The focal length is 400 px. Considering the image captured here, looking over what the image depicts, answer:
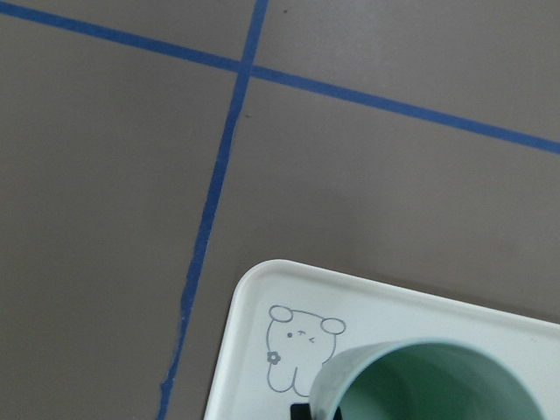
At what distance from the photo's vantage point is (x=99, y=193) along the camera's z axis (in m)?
0.301

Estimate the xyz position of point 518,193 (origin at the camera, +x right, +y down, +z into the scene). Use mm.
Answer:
(191, -12, 323)

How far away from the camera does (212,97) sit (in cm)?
31.3

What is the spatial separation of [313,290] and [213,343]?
84 millimetres

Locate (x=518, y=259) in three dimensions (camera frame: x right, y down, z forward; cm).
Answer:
(18.8, 4.0, 31.8)

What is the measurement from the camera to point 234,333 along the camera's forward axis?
0.957 feet

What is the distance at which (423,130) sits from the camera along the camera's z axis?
0.322 m

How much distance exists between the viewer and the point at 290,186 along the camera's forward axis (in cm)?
31.1

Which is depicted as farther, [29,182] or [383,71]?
[383,71]

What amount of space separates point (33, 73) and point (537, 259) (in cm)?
41.7

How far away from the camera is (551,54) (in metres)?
0.335

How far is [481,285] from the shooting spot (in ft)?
1.031

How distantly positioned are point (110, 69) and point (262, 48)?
0.388 feet

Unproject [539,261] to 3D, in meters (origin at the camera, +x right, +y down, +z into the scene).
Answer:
(0.206, 0.042, 0.319)

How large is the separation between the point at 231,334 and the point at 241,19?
9.55 inches

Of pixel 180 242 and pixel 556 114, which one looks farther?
pixel 556 114

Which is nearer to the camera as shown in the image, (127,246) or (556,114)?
(127,246)

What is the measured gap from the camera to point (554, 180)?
32.6 centimetres

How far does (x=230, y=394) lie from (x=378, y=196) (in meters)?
0.183

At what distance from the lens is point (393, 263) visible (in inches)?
12.24

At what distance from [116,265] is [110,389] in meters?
0.089
